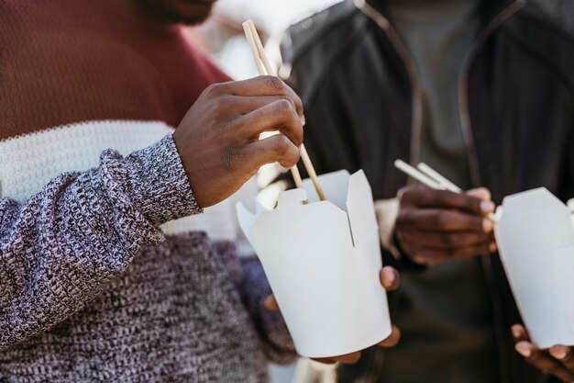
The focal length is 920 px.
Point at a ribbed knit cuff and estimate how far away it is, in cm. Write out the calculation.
Pixel: (160, 183)
Edges: (148, 147), (173, 219)
Apparent size = sqrt((173 - 148)**2 + (219 - 147)**2) = 76 px
Actual size ~ 4.7 cm
Depth = focal length * actual size / apparent size = 920 * 4.7 / 76 = 56.9 cm
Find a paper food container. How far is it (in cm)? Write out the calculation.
Pixel: (324, 264)
Edges: (305, 181), (346, 352)
Apparent size = sqrt((346 - 305)**2 + (352 - 181)**2) = 176 px
Actual size ~ 12.1 cm
Depth = focal length * actual size / apparent size = 920 * 12.1 / 176 = 63.2 cm
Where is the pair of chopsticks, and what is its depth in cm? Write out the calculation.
Pixel: (269, 70)
Edges: (247, 22), (322, 200)
Apparent size = sqrt((322 - 247)**2 + (200 - 22)**2) = 193 px
Actual size ~ 13.0 cm
Depth = focal length * actual size / apparent size = 920 * 13.0 / 193 = 62.0 cm
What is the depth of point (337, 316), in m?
0.639
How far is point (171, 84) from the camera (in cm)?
72.2
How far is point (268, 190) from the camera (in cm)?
91.0
